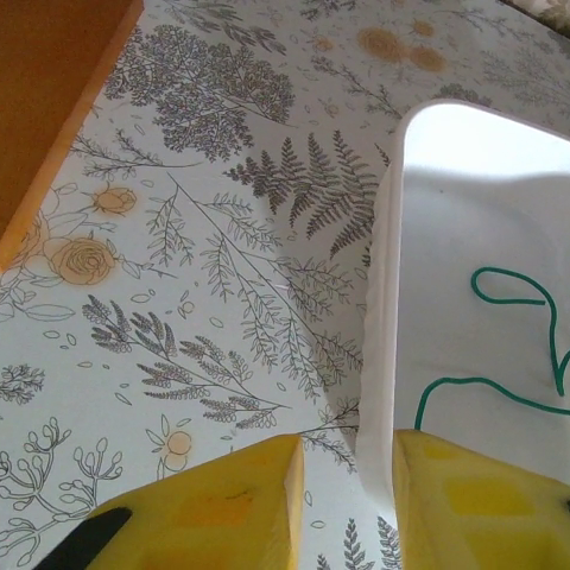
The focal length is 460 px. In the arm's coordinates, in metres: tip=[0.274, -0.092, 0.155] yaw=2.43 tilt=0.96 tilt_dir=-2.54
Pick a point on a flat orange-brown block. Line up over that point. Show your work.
Flat orange-brown block: pixel (27, 107)
Where the gripper would land: (246, 491)
Offset right in the image ~ -0.132 m
Offset up in the image ~ 0.182 m
Image right, in the arm's axes = (cos(yaw), sin(yaw)) = (cos(2.43), sin(2.43)) = (-0.757, 0.653)
Image up, in the arm's axes = (-sin(yaw), cos(yaw)) = (-0.653, -0.757)
Move = offset right * image right + offset up * image up = -0.132 * (-0.757, 0.653) + 0.182 * (-0.653, -0.757) = (-0.019, -0.224) m
Goal = tip + move = (0.274, -0.092) + (-0.019, -0.224) = (0.255, -0.316) m
Length of the move = sqrt((-0.019)**2 + (-0.224)**2) = 0.225 m
Lined up to begin with (within 0.02 m)? 0.225 >= 0.02, so no
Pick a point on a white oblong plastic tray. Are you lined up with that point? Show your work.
White oblong plastic tray: pixel (491, 191)
Where the gripper would land: (246, 491)
Offset right in the image ~ 0.152 m
Offset up in the image ~ 0.193 m
Image right, in the arm's axes = (cos(yaw), sin(yaw)) = (cos(2.43), sin(2.43)) = (-0.757, 0.653)
Image up, in the arm's axes = (-sin(yaw), cos(yaw)) = (-0.653, -0.757)
Move = offset right * image right + offset up * image up = 0.152 * (-0.757, 0.653) + 0.193 * (-0.653, -0.757) = (-0.241, -0.047) m
Goal = tip + move = (0.274, -0.092) + (-0.241, -0.047) = (0.033, -0.139) m
Length of the move = sqrt((-0.241)**2 + (-0.047)**2) = 0.246 m
Lined up (within 0.02 m)? 0.246 >= 0.02, so no
